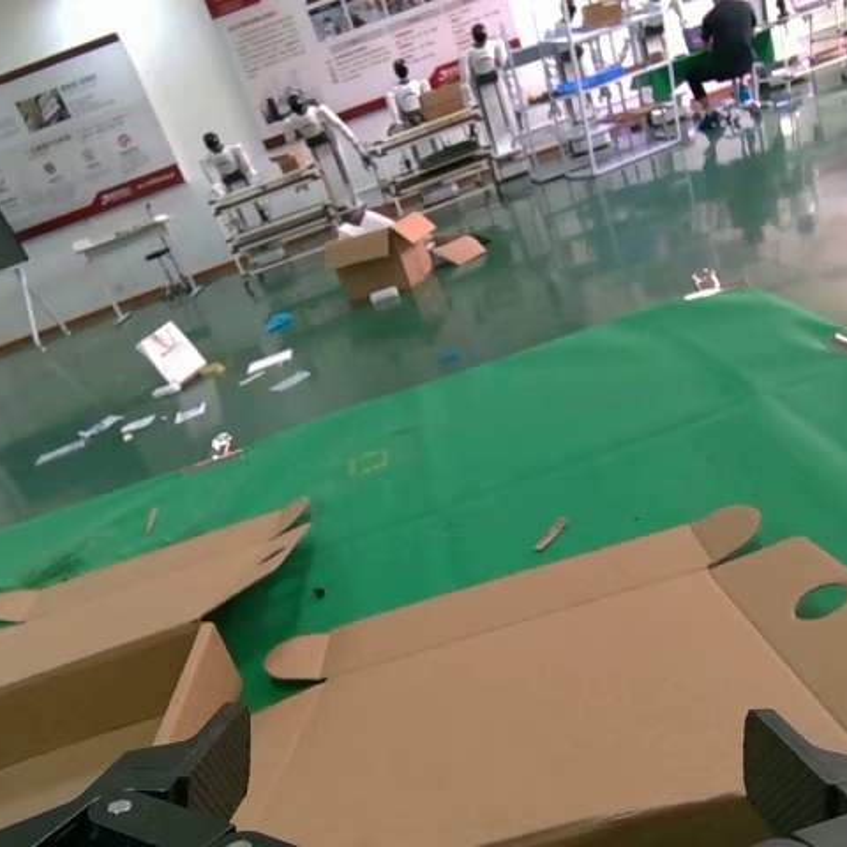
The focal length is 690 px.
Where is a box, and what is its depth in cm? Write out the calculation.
Location: (378, 260)
Edge pixels: (339, 275), (428, 244)
Apparent size = sqrt((428 - 339)**2 + (275 - 244)**2) = 94 px
Actual size ~ 60.4 cm
Depth = focal length * actual size / apparent size = 690 * 60.4 / 94 = 443.4 cm
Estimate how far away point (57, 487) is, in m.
3.253
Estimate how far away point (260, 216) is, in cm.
684.4
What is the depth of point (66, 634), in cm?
51.1
